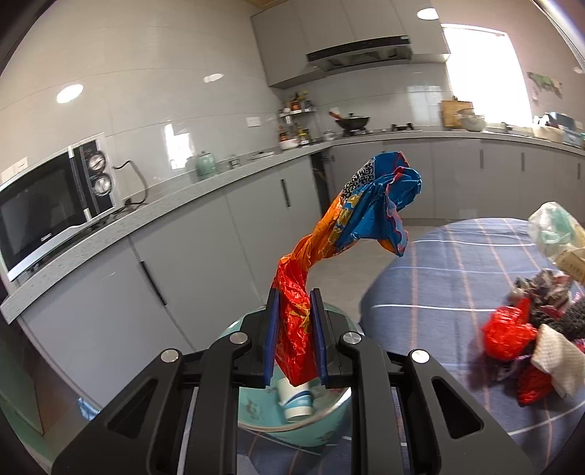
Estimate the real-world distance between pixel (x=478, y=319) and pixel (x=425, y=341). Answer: about 8.9 cm
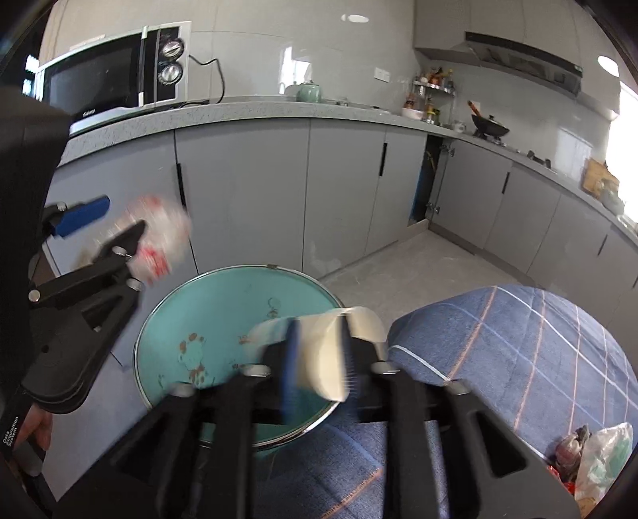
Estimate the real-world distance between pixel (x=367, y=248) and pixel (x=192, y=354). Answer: about 107.4 cm
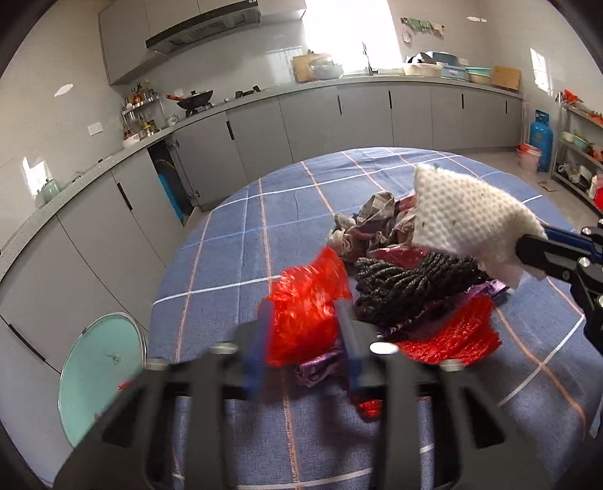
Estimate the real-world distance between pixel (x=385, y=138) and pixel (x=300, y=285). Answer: about 190.6 cm
